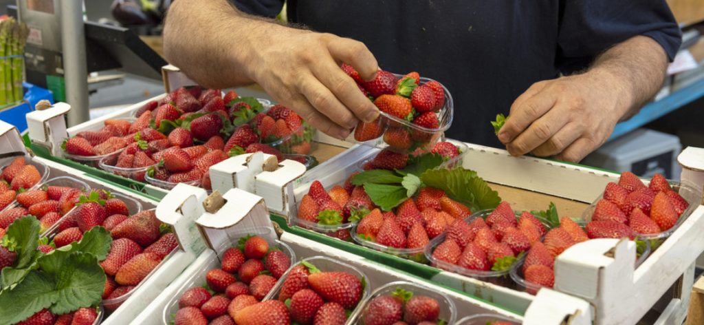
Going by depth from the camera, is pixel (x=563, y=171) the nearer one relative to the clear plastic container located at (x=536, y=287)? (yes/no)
no
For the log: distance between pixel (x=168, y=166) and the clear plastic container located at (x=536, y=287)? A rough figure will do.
around 0.47 m
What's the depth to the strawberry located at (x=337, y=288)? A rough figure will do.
around 0.87 m
